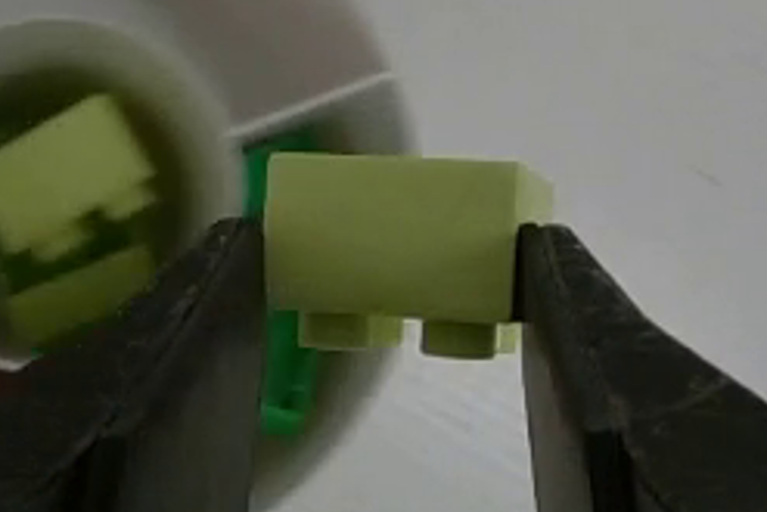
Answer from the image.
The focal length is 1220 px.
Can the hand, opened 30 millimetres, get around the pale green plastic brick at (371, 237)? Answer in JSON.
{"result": true}
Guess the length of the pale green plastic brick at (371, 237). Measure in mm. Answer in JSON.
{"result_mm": 30}
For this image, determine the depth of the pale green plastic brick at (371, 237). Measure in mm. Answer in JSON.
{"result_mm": 143}
